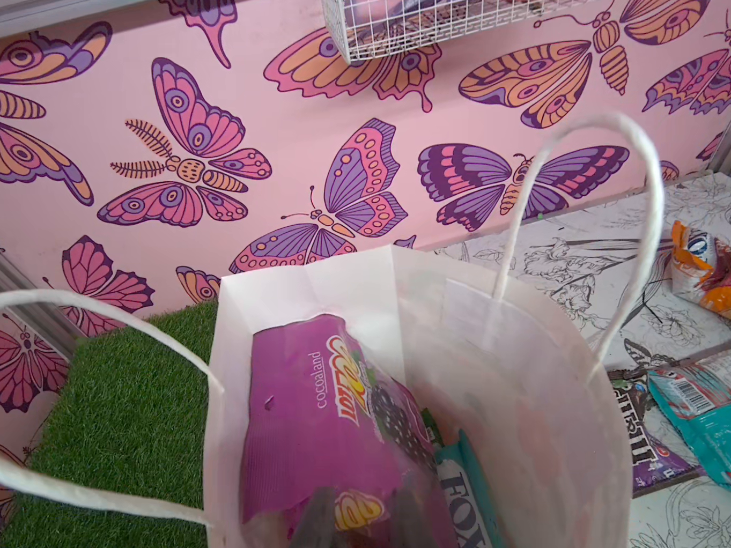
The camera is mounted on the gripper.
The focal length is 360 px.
So if I just push forward from here, do I pass within 20 mm of the purple grape bag at column 336, row 427? Reply YES or NO. -> NO
Need depth of the purple grape bag at column 336, row 427 from the camera. Report lengths in millimeters. Digits only. -> 180
